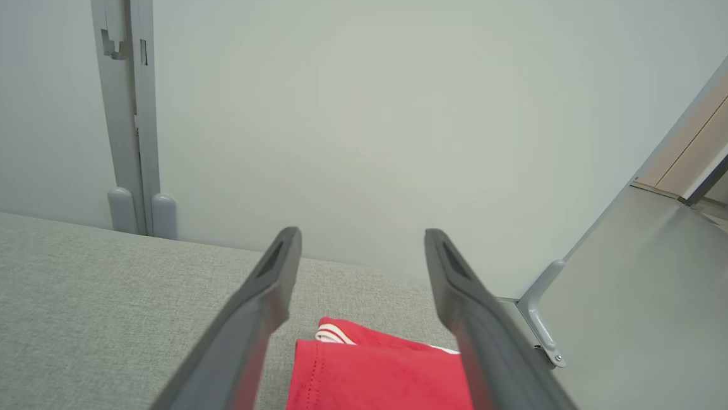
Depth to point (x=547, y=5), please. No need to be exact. 50 cm
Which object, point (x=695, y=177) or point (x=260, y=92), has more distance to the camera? point (x=695, y=177)
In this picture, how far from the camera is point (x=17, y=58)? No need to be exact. 41 cm
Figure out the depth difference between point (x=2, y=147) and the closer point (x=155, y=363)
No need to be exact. 26 cm
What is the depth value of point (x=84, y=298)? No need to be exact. 23 cm
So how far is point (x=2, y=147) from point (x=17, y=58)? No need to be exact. 16 cm
